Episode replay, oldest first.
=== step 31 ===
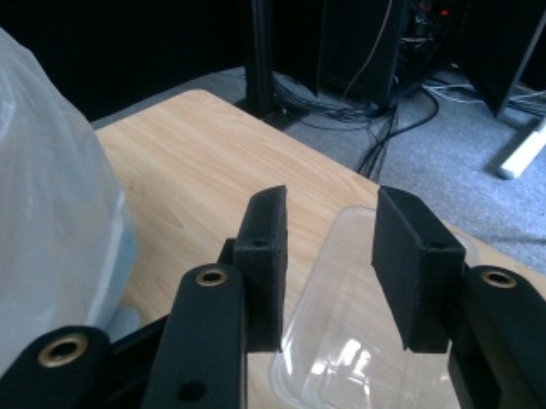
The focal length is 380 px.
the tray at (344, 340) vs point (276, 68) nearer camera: tray at (344, 340)
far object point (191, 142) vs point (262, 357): point (191, 142)
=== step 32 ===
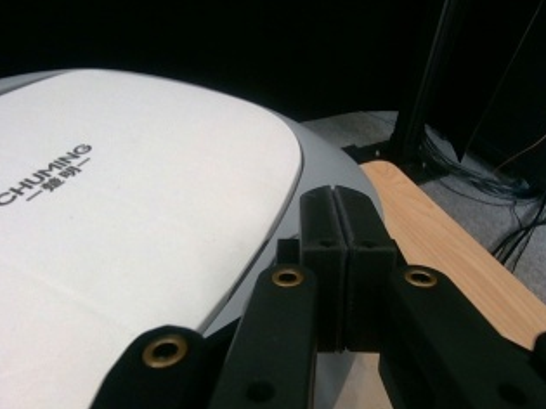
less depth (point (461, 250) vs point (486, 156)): point (461, 250)
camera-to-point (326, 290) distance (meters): 0.081
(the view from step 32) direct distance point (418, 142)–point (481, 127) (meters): 0.248
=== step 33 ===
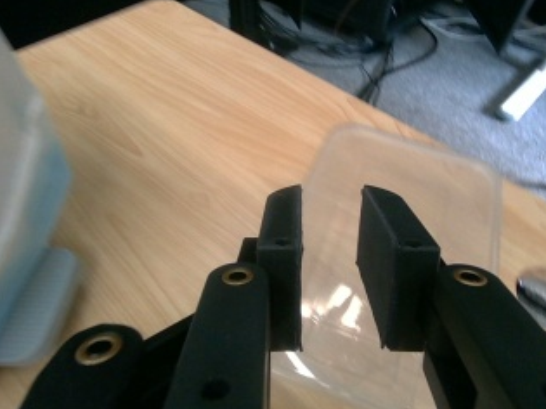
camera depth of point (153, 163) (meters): 0.326
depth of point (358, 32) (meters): 1.492
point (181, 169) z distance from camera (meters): 0.322
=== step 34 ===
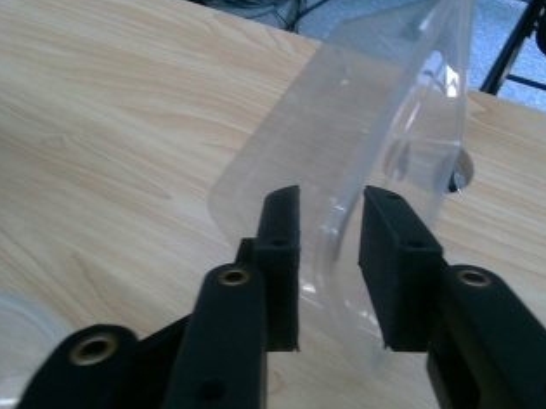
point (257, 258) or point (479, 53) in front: point (257, 258)
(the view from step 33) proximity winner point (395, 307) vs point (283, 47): point (395, 307)
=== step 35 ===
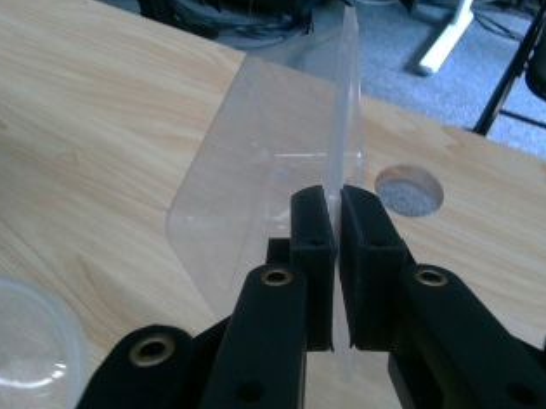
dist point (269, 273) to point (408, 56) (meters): 1.558
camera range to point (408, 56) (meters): 1.420
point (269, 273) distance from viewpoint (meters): 0.075
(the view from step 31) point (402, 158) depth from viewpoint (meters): 1.445
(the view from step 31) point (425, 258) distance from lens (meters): 0.073
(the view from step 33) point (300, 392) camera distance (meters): 0.215
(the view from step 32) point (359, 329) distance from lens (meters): 0.083
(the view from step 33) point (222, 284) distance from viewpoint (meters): 0.071
